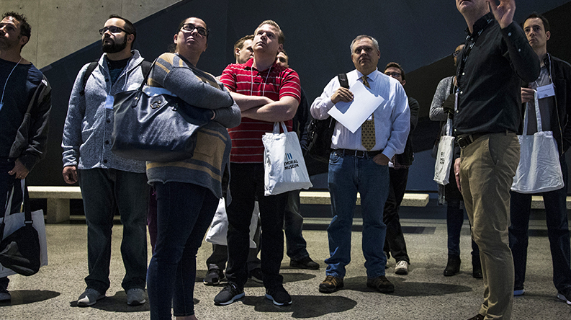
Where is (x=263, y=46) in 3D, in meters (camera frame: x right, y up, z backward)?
(-0.11, 0.60, -2.86)

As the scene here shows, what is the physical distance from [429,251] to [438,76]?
10.0 ft

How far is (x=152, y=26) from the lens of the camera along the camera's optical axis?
301 inches

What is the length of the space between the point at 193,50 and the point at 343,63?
5073 millimetres

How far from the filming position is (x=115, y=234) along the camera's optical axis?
6.05 m

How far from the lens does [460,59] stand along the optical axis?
7.79 feet

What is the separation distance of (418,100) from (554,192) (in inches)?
173

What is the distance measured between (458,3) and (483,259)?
1.10 meters

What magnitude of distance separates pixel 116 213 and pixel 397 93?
6.04m

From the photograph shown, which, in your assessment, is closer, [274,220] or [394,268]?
[274,220]

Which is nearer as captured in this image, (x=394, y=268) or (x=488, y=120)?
(x=488, y=120)

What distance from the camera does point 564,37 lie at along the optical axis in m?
6.48

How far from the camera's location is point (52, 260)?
14.5 feet

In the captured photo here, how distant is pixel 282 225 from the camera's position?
291cm

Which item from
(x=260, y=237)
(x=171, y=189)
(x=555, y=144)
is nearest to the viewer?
(x=171, y=189)

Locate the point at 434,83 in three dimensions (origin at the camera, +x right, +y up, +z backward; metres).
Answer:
(1.99, 1.02, -7.01)

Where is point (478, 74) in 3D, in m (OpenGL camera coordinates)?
(0.80, 0.35, -2.16)

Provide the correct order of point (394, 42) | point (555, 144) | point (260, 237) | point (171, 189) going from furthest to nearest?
1. point (394, 42)
2. point (260, 237)
3. point (555, 144)
4. point (171, 189)

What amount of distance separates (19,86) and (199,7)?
15.3 feet

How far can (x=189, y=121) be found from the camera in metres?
2.04

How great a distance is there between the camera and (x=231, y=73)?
9.78 feet

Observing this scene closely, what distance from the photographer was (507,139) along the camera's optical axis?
2094mm

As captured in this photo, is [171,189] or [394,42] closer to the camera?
[171,189]
